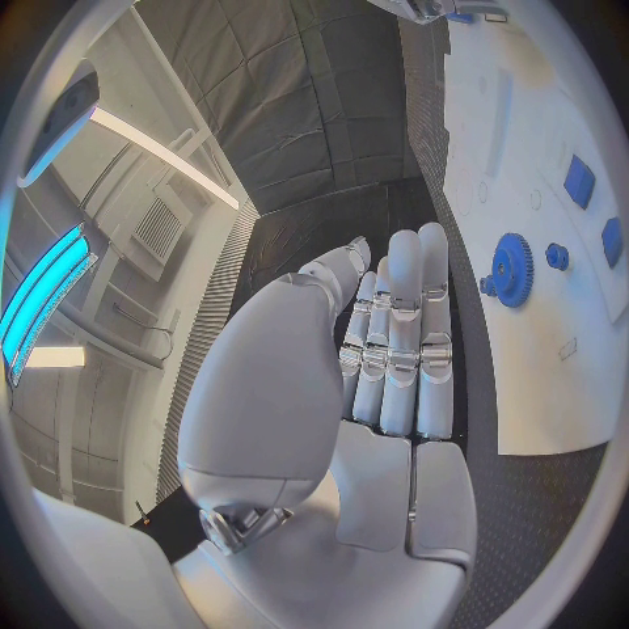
Which of these two is further from the camera: the spot at (207, 316), the spot at (212, 244)?
The spot at (212, 244).

Determine whether the spot at (285, 215) is positioned at a distance of less than 90 centimetres from the camera. True or false?
False.

How far are the spot at (285, 215) and the spot at (212, 244) from each other? Roughly is fine. Say it as you would aloud.
Eighty-seven centimetres.

In terms of distance from the camera, does the spot at (456, 252) exceed the spot at (206, 277)? True or false?
False.

I want to know how far the spot at (456, 252) is from the spot at (207, 316). Roughly is fine. Say it as you would aloud.
One hundred forty-five centimetres.

Depth reading at the spot at (214, 241)? Roughly is fine. Say it as you would aloud.
One hundred sixty centimetres.

depth of the spot at (174, 232)
Roughly is fine. Say it as you would aloud.
One hundred fifty-two centimetres.

